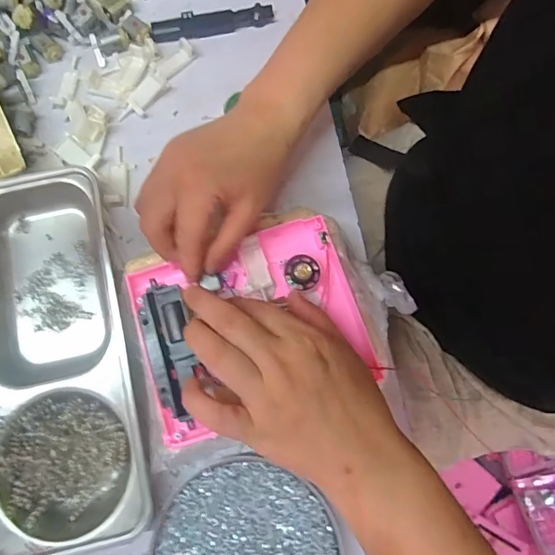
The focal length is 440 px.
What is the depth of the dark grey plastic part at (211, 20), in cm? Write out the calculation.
Edge pixels: (150, 32), (274, 14)
Actual size ~ 12.4 cm
Size in pixels = sqrt((274 - 150)**2 + (32 - 14)**2) = 125 px
Distance from the camera = focal length * actual size / size in pixels = 440 * 12.4 / 125 = 43.6 cm
